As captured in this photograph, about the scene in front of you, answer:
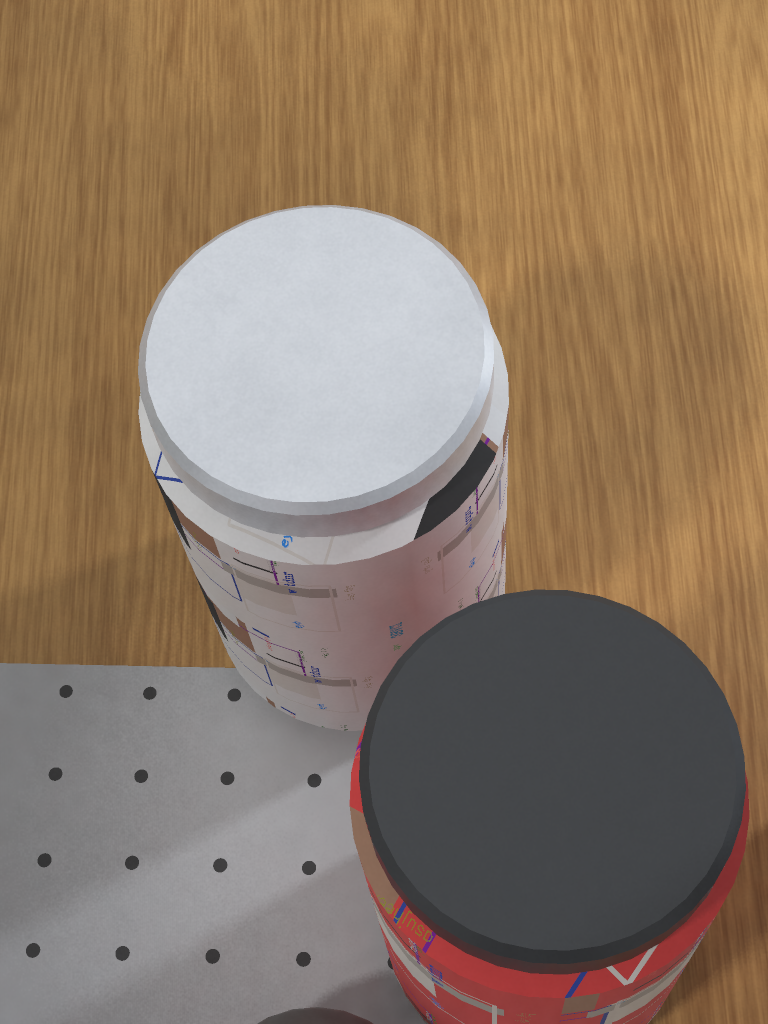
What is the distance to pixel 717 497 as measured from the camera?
1.615 feet

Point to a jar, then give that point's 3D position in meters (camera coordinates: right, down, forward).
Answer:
(328, 446), at (-0.011, -0.013, 0.345)

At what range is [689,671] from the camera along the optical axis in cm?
31.7

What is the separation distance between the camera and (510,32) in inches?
22.42

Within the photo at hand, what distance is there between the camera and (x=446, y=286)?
1.180 ft

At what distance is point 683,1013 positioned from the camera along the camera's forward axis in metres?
0.432

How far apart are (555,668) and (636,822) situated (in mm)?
33

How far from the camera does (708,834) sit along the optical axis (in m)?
0.304

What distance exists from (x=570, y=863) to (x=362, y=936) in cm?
15.4

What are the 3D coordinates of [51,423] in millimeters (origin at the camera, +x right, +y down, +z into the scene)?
(-102, -27, 516)

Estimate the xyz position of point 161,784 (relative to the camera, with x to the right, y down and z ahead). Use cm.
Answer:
(-6.2, 7.5, 46.5)

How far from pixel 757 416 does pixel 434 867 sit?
0.242 m

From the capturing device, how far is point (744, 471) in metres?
0.495

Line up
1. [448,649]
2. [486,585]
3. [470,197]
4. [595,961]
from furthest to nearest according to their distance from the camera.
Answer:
[470,197] → [486,585] → [448,649] → [595,961]

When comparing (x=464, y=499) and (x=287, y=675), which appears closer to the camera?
(x=464, y=499)

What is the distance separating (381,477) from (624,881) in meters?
0.094

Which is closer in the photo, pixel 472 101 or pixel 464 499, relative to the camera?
pixel 464 499

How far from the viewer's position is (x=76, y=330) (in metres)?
0.529
